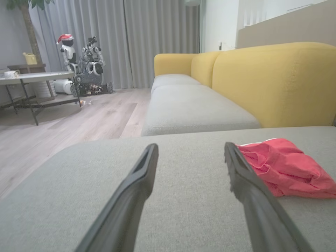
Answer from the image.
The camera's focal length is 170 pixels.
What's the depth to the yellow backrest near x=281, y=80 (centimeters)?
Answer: Estimated at 68.2cm.
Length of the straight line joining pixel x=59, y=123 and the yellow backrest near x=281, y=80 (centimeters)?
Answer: Just about 200.7cm.
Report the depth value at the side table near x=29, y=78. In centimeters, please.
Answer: 173.8cm from the camera.
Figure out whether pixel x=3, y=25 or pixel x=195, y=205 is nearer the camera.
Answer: The closer one is pixel x=195, y=205.
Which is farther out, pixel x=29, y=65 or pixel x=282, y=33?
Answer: The more distant is pixel x=29, y=65.
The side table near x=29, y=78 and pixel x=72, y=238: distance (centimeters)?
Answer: Approximately 197.4cm.
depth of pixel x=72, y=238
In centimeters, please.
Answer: 25.2cm.
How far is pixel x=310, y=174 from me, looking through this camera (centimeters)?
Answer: Its depth is about 24.6cm.
